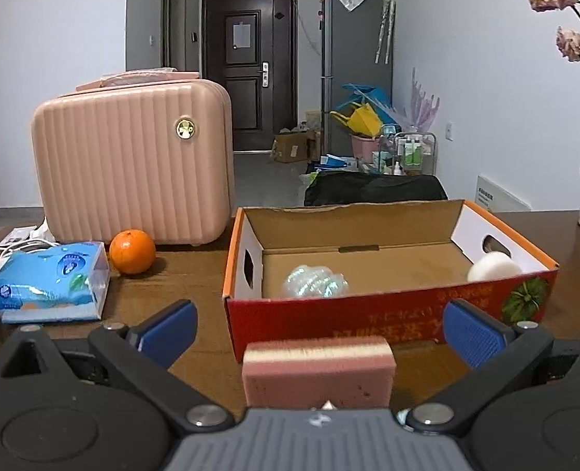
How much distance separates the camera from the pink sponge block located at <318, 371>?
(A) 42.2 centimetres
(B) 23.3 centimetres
B
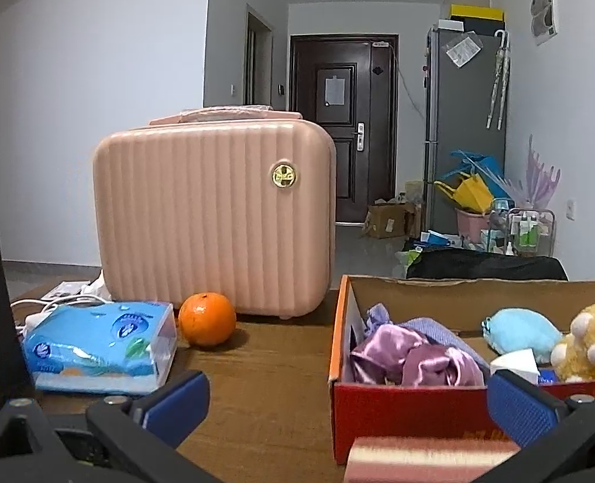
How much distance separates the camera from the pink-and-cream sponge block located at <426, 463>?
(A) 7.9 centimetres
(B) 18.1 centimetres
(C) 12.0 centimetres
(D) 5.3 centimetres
B
